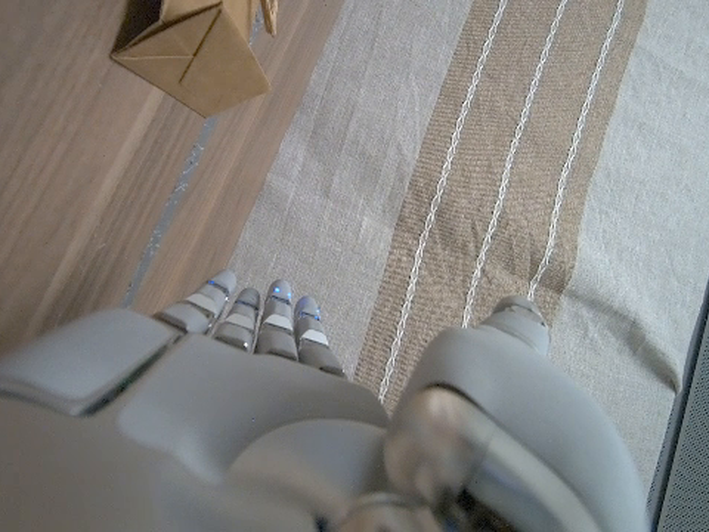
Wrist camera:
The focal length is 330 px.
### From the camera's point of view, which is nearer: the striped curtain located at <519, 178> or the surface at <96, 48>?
surface at <96, 48>

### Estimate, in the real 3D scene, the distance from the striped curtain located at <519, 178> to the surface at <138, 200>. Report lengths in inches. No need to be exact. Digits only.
24

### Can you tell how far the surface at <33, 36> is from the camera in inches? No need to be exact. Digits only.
5

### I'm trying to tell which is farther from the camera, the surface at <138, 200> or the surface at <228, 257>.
surface at <228, 257>

